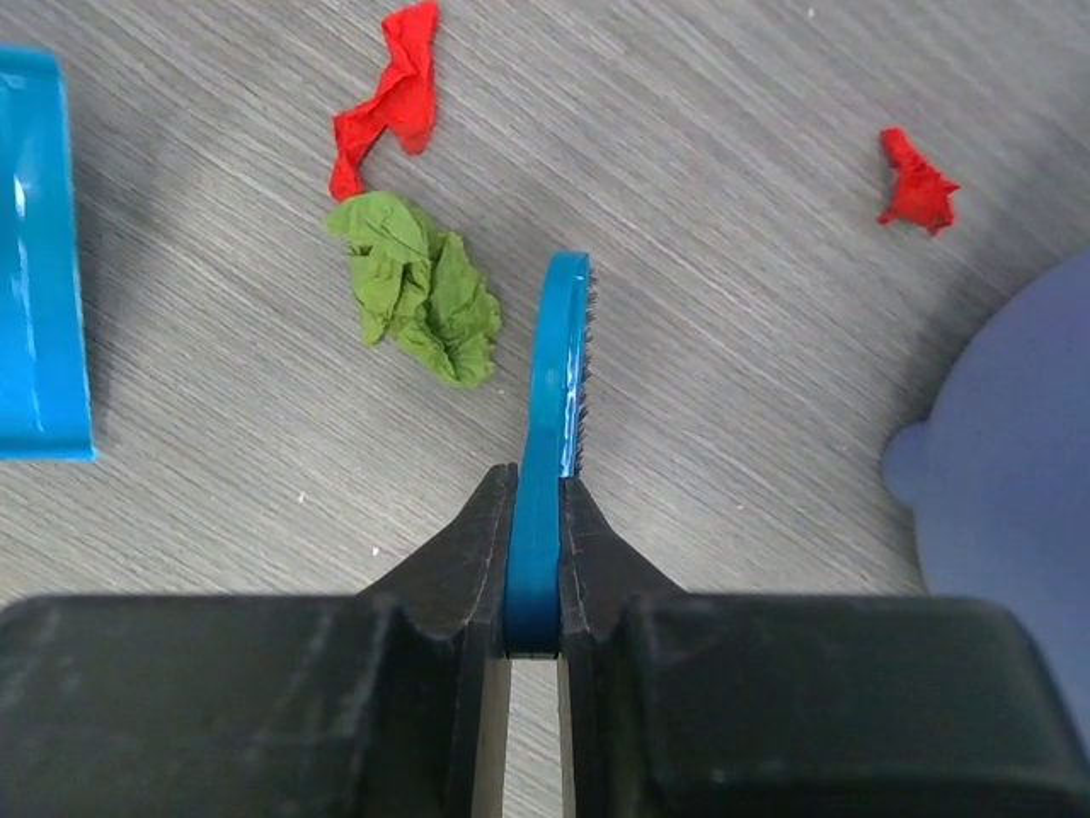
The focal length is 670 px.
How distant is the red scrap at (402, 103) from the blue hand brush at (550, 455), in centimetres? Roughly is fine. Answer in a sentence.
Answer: Between the blue hand brush at (550, 455) and the red scrap at (402, 103), the distance is 16 centimetres.
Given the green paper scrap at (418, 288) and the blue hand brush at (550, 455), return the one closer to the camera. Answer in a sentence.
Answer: For the green paper scrap at (418, 288) versus the blue hand brush at (550, 455), closer to the camera is the blue hand brush.
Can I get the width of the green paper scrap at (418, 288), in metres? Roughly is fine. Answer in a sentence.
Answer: The breadth of the green paper scrap at (418, 288) is about 0.04 metres.
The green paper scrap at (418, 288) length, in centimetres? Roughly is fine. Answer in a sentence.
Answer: Based on the photo, the length of the green paper scrap at (418, 288) is estimated at 7 centimetres.
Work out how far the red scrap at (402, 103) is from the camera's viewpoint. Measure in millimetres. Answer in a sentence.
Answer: The depth of the red scrap at (402, 103) is 235 millimetres.
